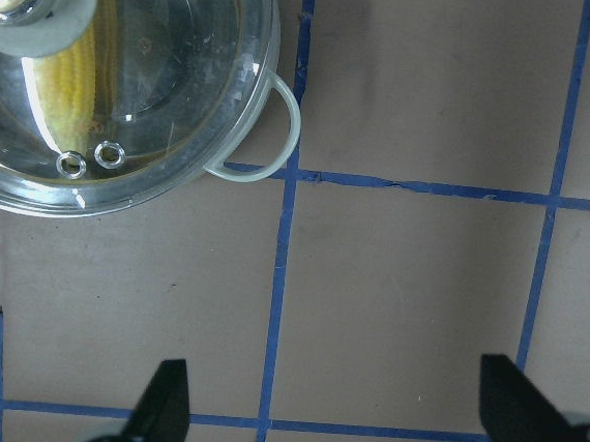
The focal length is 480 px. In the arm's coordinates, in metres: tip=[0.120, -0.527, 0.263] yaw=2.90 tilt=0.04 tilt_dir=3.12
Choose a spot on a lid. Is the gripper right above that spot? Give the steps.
Lid: at (179, 70)
Where the gripper would land: (296, 228)
Gap right in the picture ≈ -0.086 m
Gap up in the picture ≈ 0.131 m
Picture right, in the arm's axes = (cos(yaw), sin(yaw)) = (cos(2.90), sin(2.90)) = (-0.971, 0.239)
Picture up, in the arm's axes = (-sin(yaw), cos(yaw)) = (-0.239, -0.971)
Move = gap right · picture right + gap up · picture up = -0.086 · (-0.971, 0.239) + 0.131 · (-0.239, -0.971) = (0.052, -0.148) m
New position = tip + move = (0.120, -0.527) + (0.052, -0.148) = (0.172, -0.675) m
Length of the move = √(0.052² + (-0.148)²) = 0.157 m
Lined up (within 0.02 m)? 0.157 ≥ 0.02, so no
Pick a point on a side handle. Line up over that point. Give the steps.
Side handle: at (273, 143)
Where the gripper would land: (296, 228)
Gap right in the picture ≈ -0.018 m
Gap up in the picture ≈ 0.076 m
Picture right, in the arm's axes = (cos(yaw), sin(yaw)) = (cos(2.90), sin(2.90)) = (-0.971, 0.239)
Picture up, in the arm's axes = (-sin(yaw), cos(yaw)) = (-0.239, -0.971)
Move = gap right · picture right + gap up · picture up = -0.018 · (-0.971, 0.239) + 0.076 · (-0.239, -0.971) = (-0.001, -0.078) m
New position = tip + move = (0.120, -0.527) + (-0.001, -0.078) = (0.119, -0.605) m
Length of the move = √((-0.001)² + (-0.078)²) = 0.078 m
Lined up before the move (within 0.02 m)? 0.078 ≥ 0.02, so no
